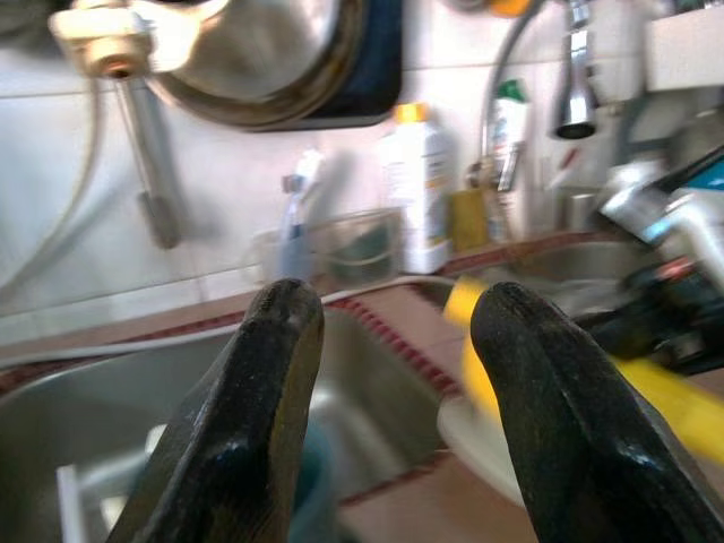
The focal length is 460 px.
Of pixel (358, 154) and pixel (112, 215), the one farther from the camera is pixel (358, 154).
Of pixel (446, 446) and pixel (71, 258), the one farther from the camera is pixel (71, 258).
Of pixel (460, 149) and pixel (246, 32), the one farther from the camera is pixel (460, 149).
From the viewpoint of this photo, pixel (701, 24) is 60.5 cm away.
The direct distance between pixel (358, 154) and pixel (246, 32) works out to 22.7 cm.
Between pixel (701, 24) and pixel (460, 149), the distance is 35.0 cm.
